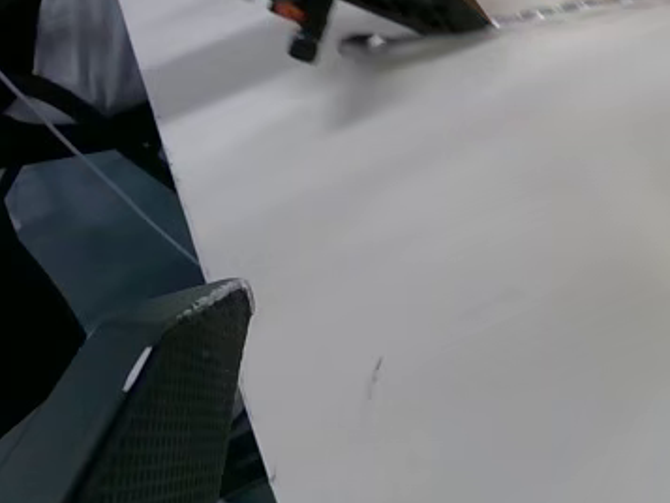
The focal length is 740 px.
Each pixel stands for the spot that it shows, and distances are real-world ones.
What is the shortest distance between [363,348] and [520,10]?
209mm

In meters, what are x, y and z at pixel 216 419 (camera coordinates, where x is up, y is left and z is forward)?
(-0.020, 0.014, 0.091)

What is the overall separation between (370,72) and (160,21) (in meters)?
0.163

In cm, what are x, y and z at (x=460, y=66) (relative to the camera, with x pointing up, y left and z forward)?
(8.8, -6.0, 34.6)

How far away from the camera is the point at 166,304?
0.085 meters

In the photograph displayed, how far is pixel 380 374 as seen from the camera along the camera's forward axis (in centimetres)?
24.4

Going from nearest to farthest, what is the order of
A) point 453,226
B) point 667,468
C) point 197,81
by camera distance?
1. point 667,468
2. point 453,226
3. point 197,81

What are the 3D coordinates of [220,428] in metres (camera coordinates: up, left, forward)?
(-0.021, 0.014, 0.092)

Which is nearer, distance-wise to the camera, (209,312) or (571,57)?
(209,312)

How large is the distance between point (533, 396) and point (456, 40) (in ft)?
0.671

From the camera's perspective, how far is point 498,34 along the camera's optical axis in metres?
0.356

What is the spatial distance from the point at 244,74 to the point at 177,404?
1.094 feet

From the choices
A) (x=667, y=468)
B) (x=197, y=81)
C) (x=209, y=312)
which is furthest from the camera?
(x=197, y=81)

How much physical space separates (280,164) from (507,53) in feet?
0.391

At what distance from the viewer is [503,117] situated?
12.34 inches

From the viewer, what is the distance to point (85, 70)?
41.94 inches

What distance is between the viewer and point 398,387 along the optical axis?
0.781 ft

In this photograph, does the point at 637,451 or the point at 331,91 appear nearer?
the point at 637,451

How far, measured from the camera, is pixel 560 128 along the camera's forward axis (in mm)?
299

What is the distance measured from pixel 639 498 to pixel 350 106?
0.220 m

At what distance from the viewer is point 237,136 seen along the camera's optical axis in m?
0.357

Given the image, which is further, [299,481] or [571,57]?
[571,57]

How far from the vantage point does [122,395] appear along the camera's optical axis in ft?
0.225
